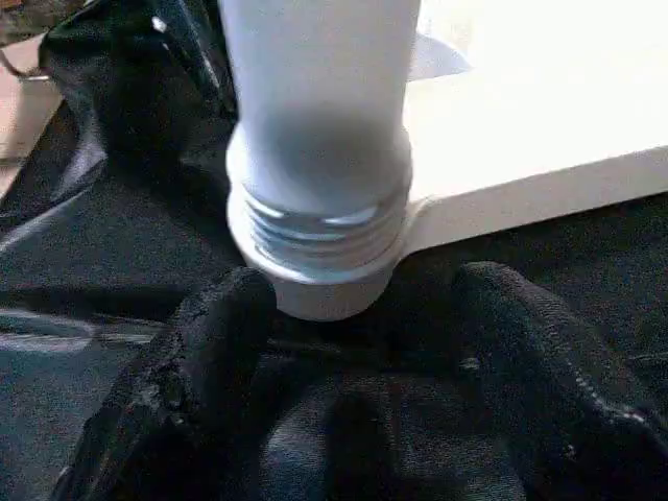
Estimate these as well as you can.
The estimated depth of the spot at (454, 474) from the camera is 114 mm.
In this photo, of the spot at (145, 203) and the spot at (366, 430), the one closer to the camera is the spot at (366, 430).
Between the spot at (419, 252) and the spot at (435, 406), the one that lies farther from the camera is the spot at (419, 252).
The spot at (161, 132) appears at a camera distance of 183 mm.
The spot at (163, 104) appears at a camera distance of 192 mm.
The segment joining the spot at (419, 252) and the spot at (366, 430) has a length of 65 mm.
